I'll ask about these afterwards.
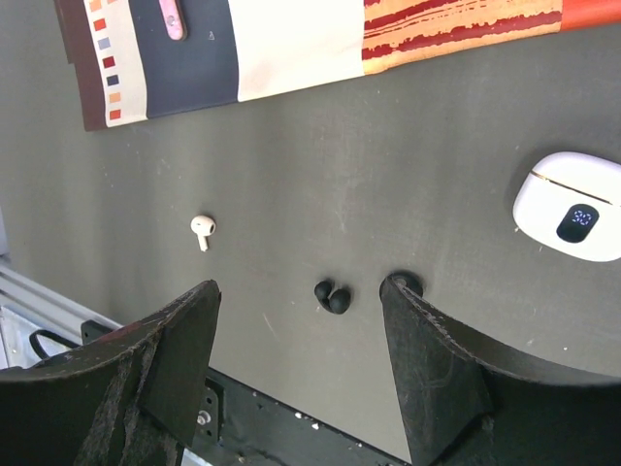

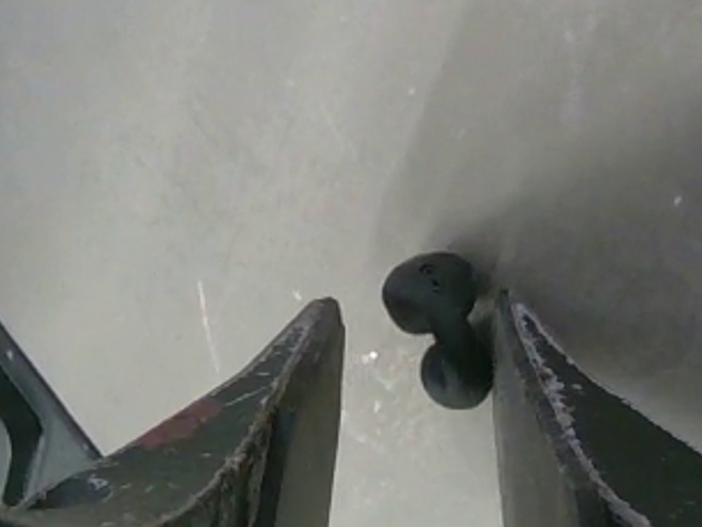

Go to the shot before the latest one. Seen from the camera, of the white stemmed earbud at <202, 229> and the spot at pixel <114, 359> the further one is the white stemmed earbud at <202, 229>.
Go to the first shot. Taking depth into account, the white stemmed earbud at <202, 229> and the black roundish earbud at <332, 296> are 117mm apart.
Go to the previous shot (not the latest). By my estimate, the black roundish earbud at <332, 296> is 263mm from the camera.
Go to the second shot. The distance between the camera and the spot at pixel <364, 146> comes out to 162mm.
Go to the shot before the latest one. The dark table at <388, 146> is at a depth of 226mm.
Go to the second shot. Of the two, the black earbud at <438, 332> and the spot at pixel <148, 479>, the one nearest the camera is the spot at pixel <148, 479>.
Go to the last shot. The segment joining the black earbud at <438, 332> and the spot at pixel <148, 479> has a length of 76mm.
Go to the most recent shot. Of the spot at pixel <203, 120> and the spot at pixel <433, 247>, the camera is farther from the spot at pixel <203, 120>.
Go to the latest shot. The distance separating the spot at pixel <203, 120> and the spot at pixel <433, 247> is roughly 63mm.
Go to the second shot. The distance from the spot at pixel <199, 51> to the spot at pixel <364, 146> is 48mm.
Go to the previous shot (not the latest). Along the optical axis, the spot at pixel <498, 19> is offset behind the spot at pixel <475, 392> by 107mm.
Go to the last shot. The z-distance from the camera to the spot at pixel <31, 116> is 240mm.
